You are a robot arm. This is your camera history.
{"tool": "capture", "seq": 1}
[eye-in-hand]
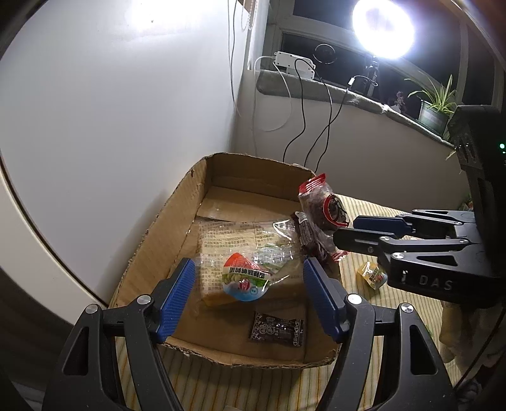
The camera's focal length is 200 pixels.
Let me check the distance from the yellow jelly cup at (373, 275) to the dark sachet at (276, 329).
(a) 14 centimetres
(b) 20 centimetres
(a) 14 centimetres

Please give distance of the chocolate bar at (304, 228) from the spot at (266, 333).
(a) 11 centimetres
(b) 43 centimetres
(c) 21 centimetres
(a) 11 centimetres

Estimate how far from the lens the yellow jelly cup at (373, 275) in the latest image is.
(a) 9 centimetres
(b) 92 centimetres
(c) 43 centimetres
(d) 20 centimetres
(d) 20 centimetres

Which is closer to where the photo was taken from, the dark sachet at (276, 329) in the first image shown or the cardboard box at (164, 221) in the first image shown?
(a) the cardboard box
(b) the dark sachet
(b) the dark sachet

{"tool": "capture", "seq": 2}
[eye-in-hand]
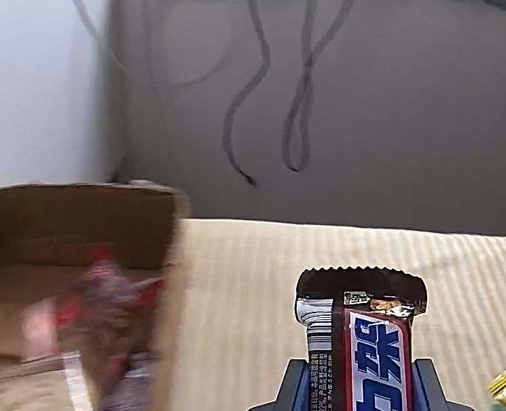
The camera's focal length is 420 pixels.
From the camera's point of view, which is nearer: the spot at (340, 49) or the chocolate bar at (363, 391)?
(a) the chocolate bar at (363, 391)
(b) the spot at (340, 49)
(a) the chocolate bar at (363, 391)

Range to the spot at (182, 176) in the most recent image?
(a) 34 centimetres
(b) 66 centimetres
(b) 66 centimetres

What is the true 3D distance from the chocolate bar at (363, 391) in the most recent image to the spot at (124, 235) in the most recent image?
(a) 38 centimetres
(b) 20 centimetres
(b) 20 centimetres

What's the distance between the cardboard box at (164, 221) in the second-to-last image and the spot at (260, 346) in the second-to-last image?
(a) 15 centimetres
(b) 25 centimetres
(a) 15 centimetres

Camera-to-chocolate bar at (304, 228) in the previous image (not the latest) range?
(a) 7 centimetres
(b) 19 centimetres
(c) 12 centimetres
(b) 19 centimetres

